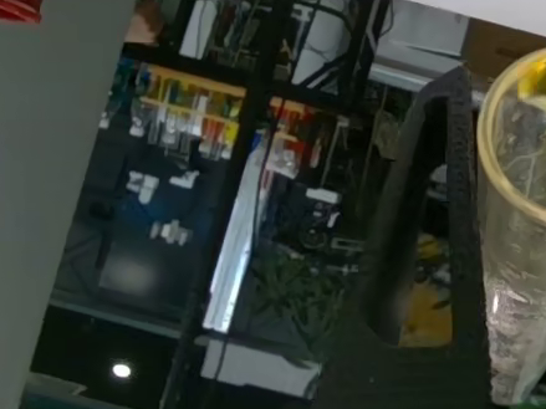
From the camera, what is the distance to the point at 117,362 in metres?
3.793

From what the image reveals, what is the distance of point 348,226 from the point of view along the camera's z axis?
2.650 metres

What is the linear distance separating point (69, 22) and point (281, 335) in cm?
246.2

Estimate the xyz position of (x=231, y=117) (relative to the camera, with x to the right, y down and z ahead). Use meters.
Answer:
(-0.099, -0.239, 2.258)

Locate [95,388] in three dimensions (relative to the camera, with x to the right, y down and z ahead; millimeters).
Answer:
(-719, 777, 3808)

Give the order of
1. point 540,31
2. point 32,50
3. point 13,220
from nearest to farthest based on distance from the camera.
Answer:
point 540,31 → point 32,50 → point 13,220

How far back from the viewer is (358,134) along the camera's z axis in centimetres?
264.3

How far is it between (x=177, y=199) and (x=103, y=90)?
2710 millimetres

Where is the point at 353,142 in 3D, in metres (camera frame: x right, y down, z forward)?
(0.273, -0.205, 2.664)

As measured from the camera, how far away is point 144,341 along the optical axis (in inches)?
148.81

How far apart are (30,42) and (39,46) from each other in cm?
1.7

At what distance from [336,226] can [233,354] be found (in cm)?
94.5

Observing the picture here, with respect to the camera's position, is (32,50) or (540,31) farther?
(32,50)

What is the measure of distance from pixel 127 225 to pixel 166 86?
1.554m

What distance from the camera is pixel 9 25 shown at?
2.438ft

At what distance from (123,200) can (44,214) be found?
2.864m

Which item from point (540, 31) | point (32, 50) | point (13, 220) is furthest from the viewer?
point (13, 220)

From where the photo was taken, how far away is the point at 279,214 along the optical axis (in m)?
2.477

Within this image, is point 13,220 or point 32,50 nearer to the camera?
point 32,50

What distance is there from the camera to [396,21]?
273.0cm

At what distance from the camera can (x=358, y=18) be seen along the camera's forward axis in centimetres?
257.9

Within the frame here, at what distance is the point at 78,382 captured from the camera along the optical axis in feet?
12.498
